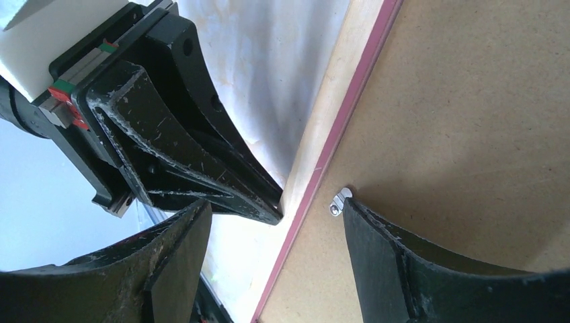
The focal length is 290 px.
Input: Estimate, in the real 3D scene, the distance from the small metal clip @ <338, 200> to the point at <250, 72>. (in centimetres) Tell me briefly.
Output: Roughly 11.2 centimeters in a straight line.
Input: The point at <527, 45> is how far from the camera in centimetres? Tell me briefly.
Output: 8.9 centimeters from the camera.
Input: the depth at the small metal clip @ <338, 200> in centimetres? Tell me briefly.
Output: Around 15.5 centimeters.
